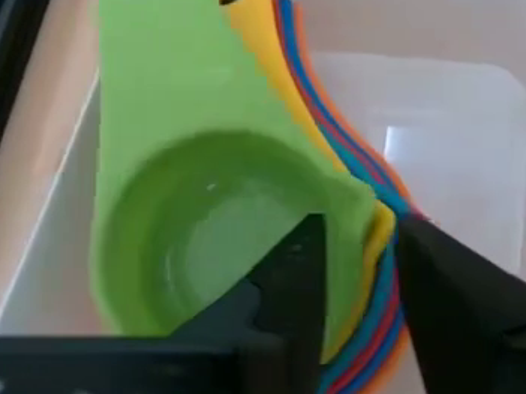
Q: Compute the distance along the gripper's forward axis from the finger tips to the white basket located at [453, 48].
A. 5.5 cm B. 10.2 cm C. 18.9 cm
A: B. 10.2 cm
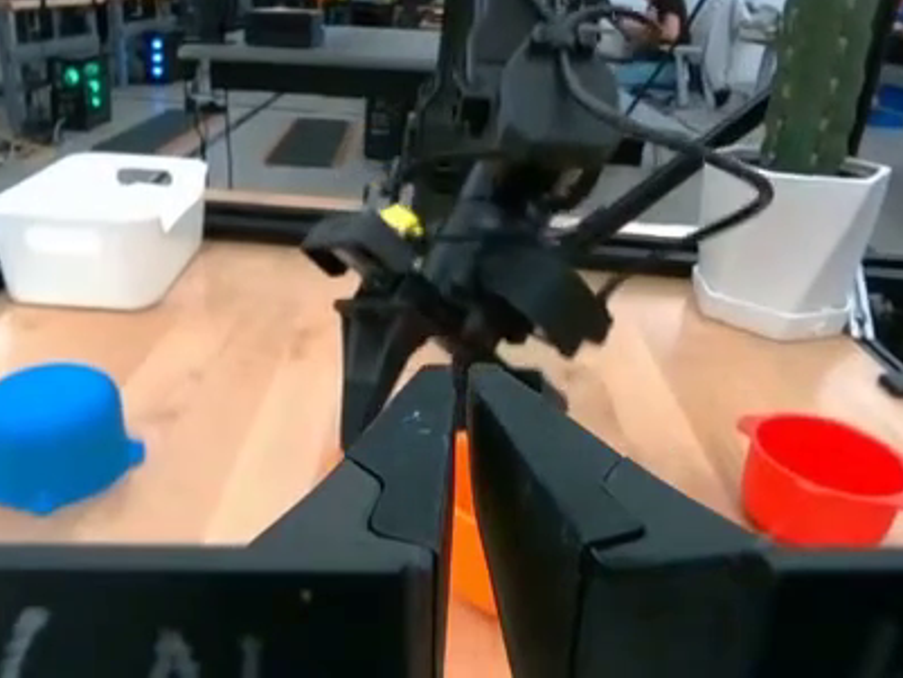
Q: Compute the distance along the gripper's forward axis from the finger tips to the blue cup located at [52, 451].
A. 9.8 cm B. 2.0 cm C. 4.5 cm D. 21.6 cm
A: D. 21.6 cm
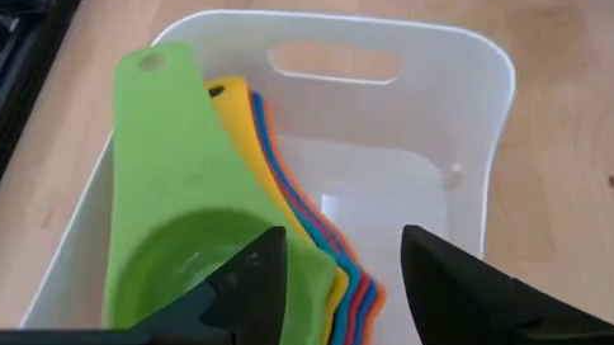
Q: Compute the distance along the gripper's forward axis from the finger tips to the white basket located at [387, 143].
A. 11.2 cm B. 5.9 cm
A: A. 11.2 cm
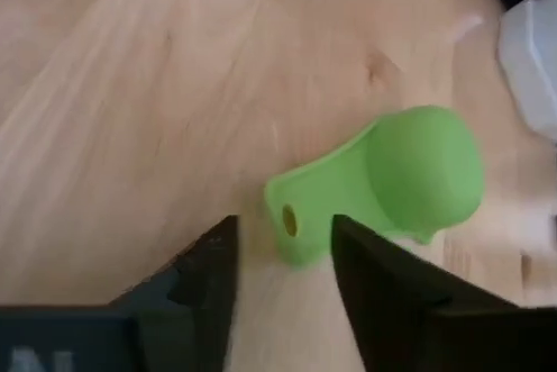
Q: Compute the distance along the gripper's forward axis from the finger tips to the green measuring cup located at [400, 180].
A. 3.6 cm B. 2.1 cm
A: A. 3.6 cm
